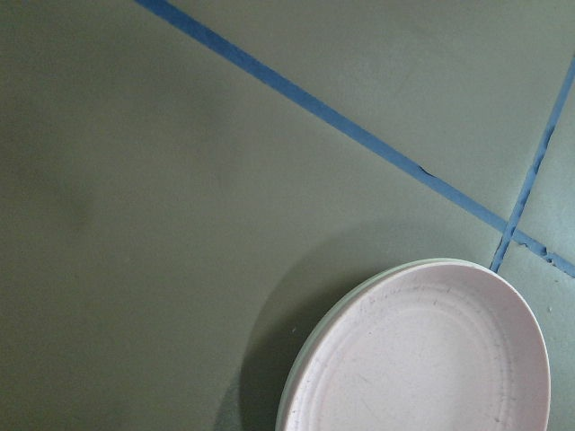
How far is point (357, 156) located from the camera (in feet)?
0.936

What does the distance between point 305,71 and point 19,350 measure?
228 millimetres

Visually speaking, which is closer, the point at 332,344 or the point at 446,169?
the point at 332,344

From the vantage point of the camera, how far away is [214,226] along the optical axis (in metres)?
0.250

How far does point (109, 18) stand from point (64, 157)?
78 millimetres

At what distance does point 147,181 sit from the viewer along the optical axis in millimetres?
235

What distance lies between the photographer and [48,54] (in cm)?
21.4

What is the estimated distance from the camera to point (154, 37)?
0.761ft

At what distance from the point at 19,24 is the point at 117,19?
0.154ft

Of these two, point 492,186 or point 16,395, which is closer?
point 16,395

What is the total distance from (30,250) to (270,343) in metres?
0.146

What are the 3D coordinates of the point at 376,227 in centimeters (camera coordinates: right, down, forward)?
(6.2, 0.7, 29.2)

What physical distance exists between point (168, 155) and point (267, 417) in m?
0.175

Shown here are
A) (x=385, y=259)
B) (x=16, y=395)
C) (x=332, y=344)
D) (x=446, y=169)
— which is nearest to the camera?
(x=16, y=395)

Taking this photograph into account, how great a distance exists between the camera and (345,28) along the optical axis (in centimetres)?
27.8

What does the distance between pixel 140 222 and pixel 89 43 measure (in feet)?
0.323

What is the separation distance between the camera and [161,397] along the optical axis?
0.245 metres

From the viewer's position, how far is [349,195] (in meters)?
0.284

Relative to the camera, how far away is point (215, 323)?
0.253 metres

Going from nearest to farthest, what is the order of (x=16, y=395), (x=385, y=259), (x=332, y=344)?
(x=16, y=395) → (x=332, y=344) → (x=385, y=259)

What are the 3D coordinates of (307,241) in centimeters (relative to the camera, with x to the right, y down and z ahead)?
(1.3, 1.6, 27.3)

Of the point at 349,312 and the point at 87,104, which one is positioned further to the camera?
the point at 349,312

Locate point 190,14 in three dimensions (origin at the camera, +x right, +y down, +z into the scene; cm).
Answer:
(-5.5, -11.6, 23.8)
